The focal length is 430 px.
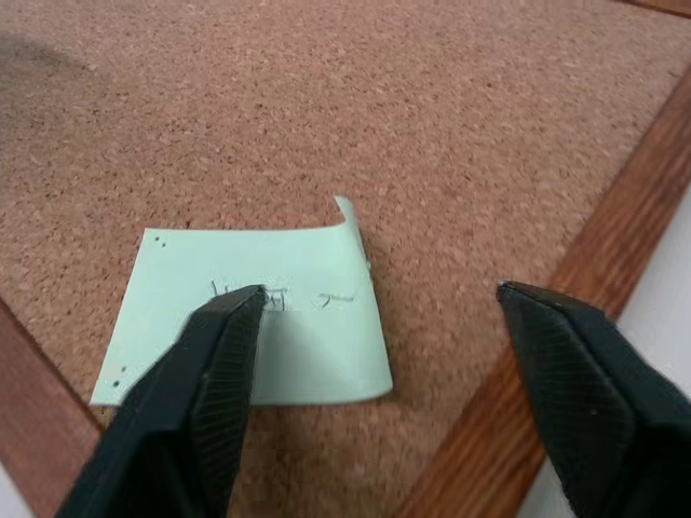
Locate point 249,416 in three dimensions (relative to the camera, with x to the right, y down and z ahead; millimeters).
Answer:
(-20, 35, 95)

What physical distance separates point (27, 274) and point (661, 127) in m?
0.203

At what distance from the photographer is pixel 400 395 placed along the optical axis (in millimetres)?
96

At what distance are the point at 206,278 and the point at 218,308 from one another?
30 millimetres

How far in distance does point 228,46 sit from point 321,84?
5.2 cm

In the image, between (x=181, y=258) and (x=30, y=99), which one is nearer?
(x=181, y=258)

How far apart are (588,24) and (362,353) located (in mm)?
182

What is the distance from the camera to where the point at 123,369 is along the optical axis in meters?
0.102

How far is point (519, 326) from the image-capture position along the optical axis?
95 mm

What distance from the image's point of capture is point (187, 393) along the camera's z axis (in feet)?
0.206

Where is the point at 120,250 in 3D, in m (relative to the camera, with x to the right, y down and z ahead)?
(-0.064, -0.003, 0.123)

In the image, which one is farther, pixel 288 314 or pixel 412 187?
pixel 412 187

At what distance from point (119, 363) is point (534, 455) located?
0.096 metres

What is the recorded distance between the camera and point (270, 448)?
91 millimetres

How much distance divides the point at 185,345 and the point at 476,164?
105 mm

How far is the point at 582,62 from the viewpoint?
167 mm

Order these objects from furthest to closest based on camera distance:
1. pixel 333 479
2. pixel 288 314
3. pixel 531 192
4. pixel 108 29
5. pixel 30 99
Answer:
pixel 108 29, pixel 30 99, pixel 531 192, pixel 288 314, pixel 333 479

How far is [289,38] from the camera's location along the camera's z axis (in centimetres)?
18.7

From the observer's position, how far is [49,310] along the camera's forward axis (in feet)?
0.371

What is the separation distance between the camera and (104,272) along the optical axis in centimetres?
11.9

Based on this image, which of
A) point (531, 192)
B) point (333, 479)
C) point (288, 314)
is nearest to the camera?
point (333, 479)

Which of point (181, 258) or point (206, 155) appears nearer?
point (181, 258)

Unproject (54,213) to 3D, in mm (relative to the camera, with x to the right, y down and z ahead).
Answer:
(-90, -15, 133)
